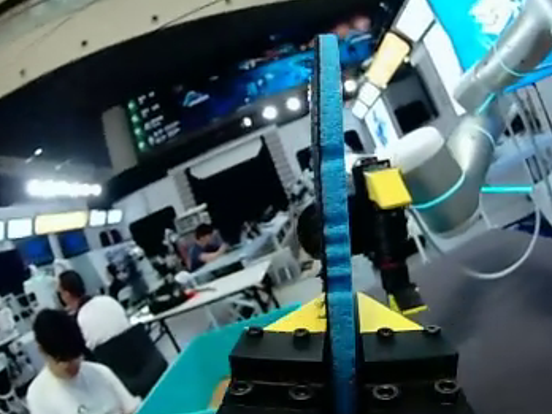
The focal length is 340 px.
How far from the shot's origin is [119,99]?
19.939ft

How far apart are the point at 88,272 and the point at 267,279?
445.0 centimetres

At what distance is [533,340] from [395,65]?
5.794m

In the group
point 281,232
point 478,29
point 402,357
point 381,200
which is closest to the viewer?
point 402,357

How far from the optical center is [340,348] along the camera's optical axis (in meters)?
0.083

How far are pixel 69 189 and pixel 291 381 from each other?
24.273 feet

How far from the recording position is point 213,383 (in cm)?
74.9

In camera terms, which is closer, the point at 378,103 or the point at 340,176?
the point at 340,176

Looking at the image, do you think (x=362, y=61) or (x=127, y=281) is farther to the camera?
(x=362, y=61)

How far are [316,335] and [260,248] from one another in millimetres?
3557

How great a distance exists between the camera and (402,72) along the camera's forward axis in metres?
5.533

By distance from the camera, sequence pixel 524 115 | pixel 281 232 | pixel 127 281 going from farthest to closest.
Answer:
pixel 127 281
pixel 281 232
pixel 524 115

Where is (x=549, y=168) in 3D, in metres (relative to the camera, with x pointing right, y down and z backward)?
(2.272, -0.263, -2.123)

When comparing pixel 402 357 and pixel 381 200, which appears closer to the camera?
pixel 402 357

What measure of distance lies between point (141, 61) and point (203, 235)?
3.770 meters

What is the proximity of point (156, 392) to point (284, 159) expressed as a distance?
5.890 m

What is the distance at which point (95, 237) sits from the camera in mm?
6128

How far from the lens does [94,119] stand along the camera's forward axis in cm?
612.5

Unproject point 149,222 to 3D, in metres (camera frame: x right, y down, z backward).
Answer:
(-2.410, 0.344, -6.081)

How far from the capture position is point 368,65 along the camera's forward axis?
5.843 meters

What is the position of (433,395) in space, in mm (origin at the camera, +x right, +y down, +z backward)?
(33, 45, -62)

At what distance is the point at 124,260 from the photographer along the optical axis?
5543 mm

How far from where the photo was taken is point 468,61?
1194 mm
